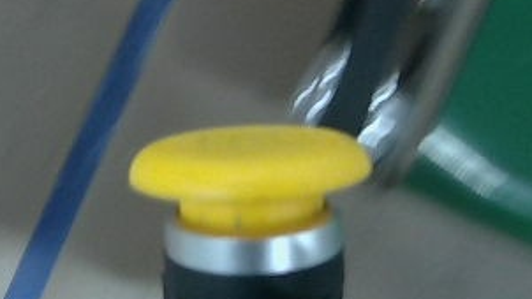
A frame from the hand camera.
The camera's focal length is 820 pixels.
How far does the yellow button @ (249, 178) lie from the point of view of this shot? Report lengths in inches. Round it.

5 in

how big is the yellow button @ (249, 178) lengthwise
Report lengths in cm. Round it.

4 cm

